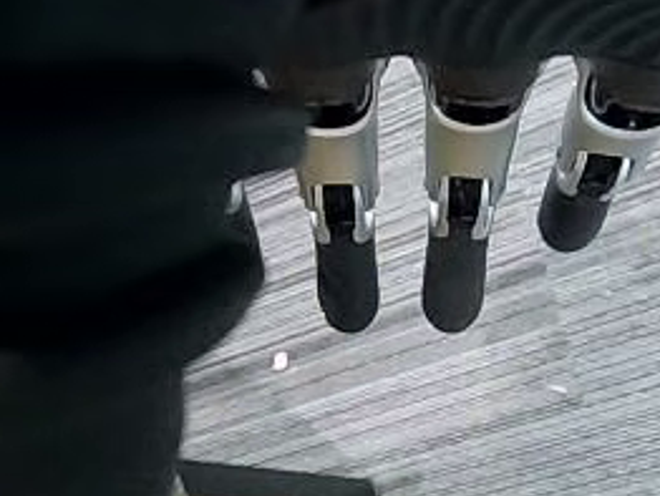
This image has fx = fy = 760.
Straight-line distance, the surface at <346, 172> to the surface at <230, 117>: 7.6 cm.
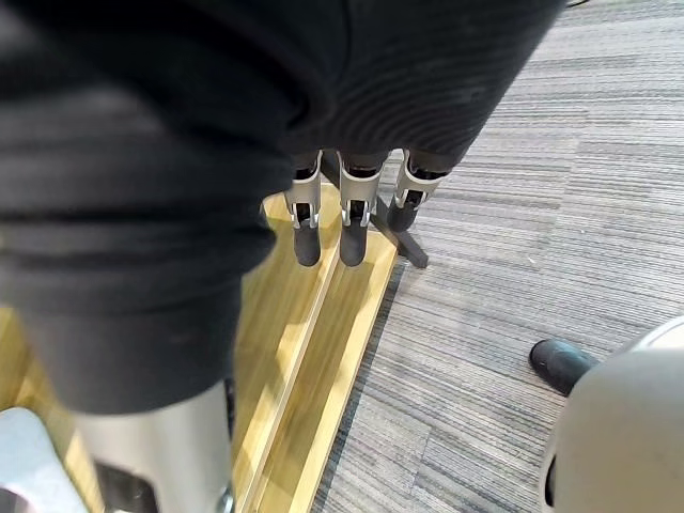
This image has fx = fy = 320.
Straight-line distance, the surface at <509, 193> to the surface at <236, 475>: 57.9 cm.
